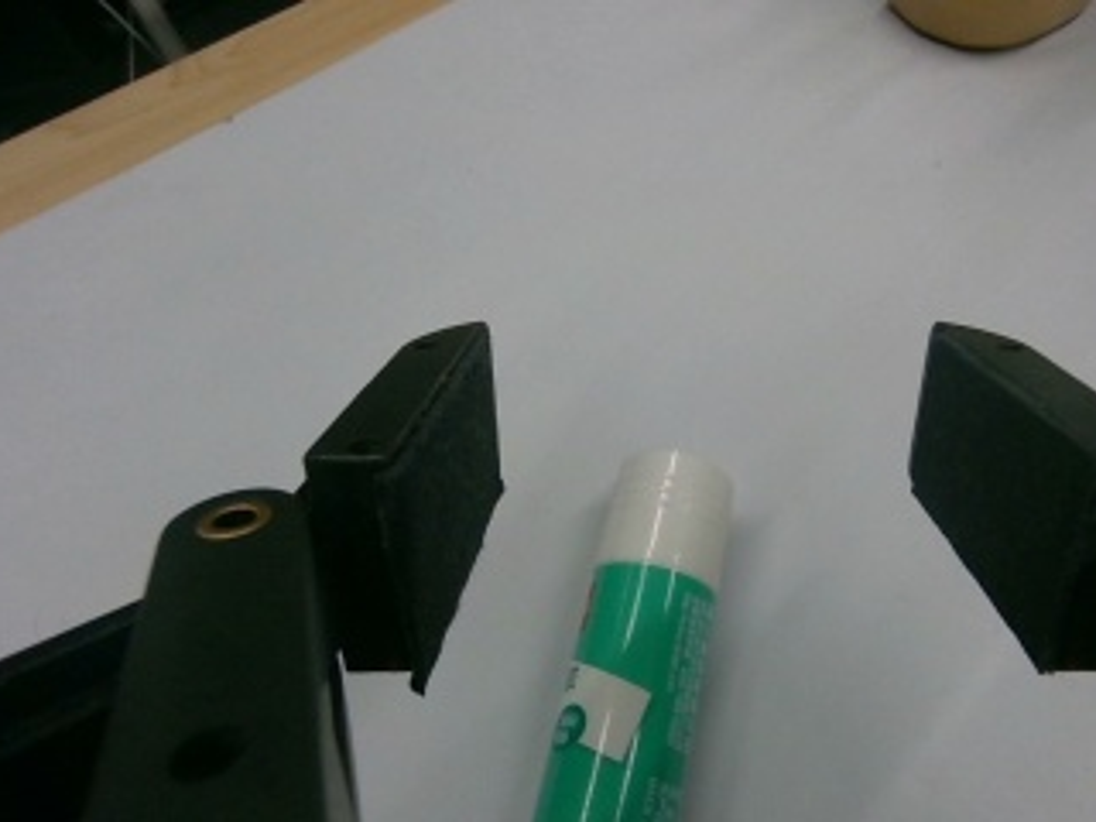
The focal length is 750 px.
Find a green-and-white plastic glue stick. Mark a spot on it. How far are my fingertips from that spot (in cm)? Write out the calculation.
Where the fingertips would meet: pixel (686, 380), depth ≈ 10.8 cm
Green-and-white plastic glue stick: pixel (631, 693), depth ≈ 13.0 cm
Forward = object depth − fingertip depth = 13.0 − 10.8 = 2.2 cm
Right of the fingertips ≈ -0.8 cm
Down from the fingertips ≈ 5.4 cm
Straight-line distance = √(forward² + right² + down²) = √(2.2² + (-0.8)² + 5.4²) = 5.9 cm
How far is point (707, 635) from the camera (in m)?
0.142
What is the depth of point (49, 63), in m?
1.325
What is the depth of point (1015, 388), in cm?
8.7
